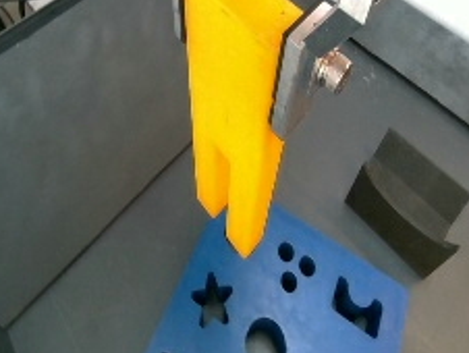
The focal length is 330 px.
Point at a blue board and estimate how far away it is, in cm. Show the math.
Pixel: (330, 322)
Endpoints: (171, 301), (405, 301)
Span in the image = 405 - 171 = 234 px
Physical span ≈ 25.9 cm
Distance from the camera = focal length * physical span / span in the image = 330 * 25.9 / 234 = 36.5 cm
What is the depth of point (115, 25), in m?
0.44
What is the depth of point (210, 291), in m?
0.40
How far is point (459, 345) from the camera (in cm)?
38.0
